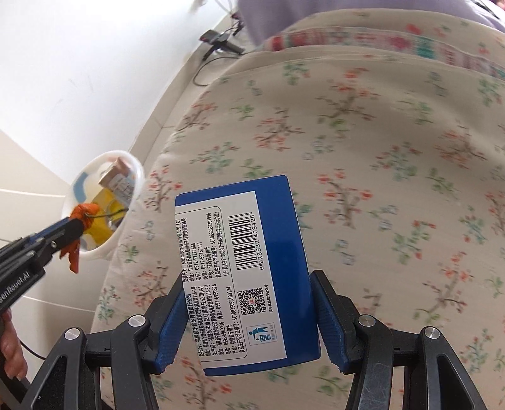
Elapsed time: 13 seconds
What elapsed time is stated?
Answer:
13 seconds
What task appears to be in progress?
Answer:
Gripping a small box
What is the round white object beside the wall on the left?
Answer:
A waste bin
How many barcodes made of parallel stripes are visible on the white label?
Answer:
One
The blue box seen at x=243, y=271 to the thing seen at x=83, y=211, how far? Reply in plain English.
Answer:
17.7 centimetres
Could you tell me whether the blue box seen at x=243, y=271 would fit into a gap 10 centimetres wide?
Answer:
yes
